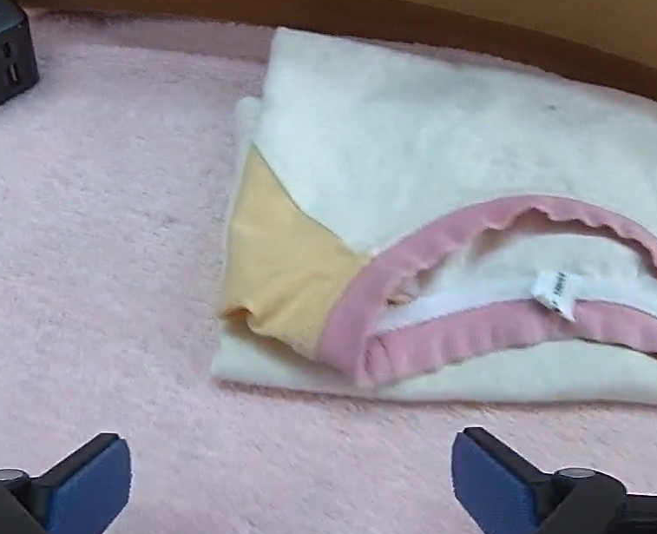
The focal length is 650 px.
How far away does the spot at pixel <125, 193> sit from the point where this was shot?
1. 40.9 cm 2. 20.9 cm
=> 2. 20.9 cm
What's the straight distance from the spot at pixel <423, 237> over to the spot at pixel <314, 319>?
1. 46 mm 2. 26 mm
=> 1. 46 mm
